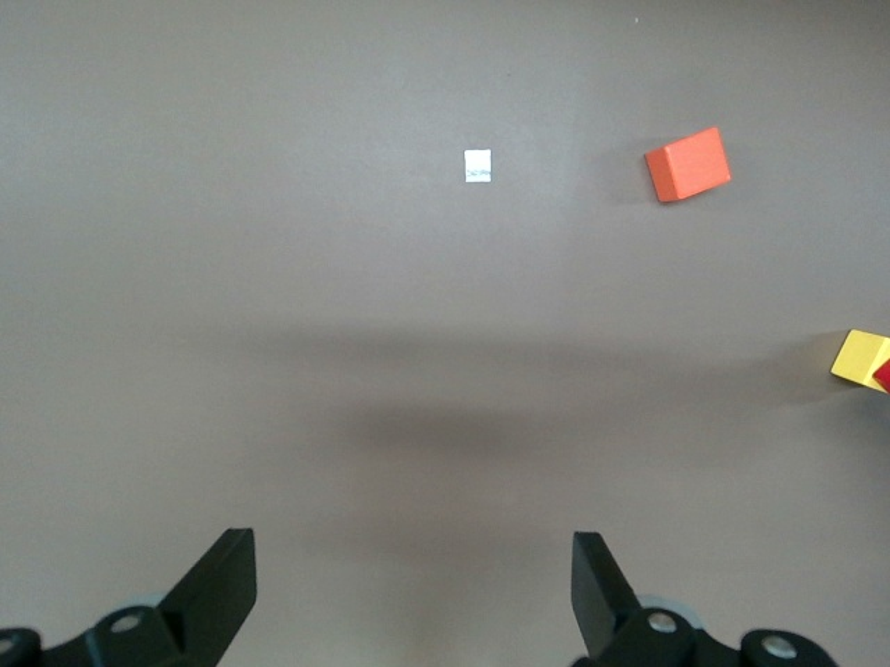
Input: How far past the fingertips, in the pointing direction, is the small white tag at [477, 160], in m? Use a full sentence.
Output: The approach-axis offset between the TCP and the small white tag at [477, 160] is 0.375m.
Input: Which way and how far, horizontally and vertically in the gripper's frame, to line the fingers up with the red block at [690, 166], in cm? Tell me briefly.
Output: Shift 22.4cm to the right and 18.9cm up.
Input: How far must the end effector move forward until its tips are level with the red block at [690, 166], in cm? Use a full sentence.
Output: Depth-wise, along the approach, the red block at [690, 166] lies in front of the fingers by 33.1cm.
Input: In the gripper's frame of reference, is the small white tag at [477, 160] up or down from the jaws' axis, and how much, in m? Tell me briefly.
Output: You'd move 0.203m up.
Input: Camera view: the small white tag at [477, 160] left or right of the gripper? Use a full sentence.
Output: In this image, the small white tag at [477, 160] sits on the gripper's right.
